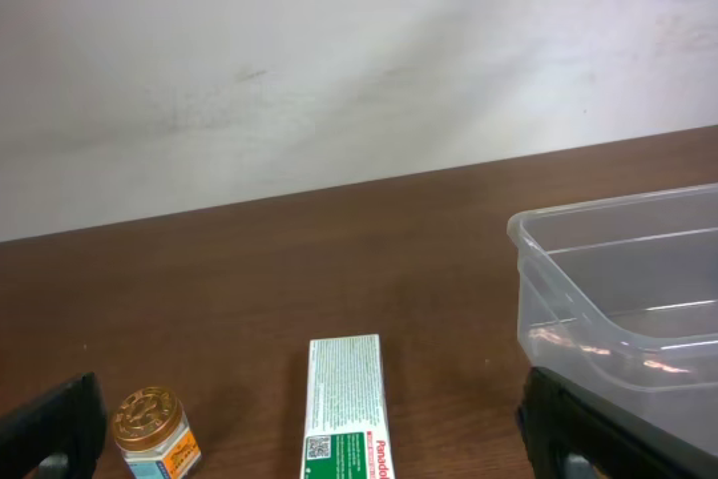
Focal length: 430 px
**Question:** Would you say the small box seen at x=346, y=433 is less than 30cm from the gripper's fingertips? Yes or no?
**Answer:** Yes.

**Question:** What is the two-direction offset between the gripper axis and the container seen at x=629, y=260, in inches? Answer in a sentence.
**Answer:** To line the gripper up with the container seen at x=629, y=260 in its own frame, it should move 8.8in right and 2.9in down.

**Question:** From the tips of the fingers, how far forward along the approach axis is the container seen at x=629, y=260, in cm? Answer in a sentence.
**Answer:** The fingertips would draw level with the container seen at x=629, y=260 after a forward move of 19.8cm.

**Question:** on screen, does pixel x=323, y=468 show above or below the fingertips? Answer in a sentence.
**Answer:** Pixel x=323, y=468 appears below the fingertips in the image.

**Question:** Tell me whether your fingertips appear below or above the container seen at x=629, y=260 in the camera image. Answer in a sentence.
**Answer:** In the camera image, the fingertips are below the container seen at x=629, y=260.

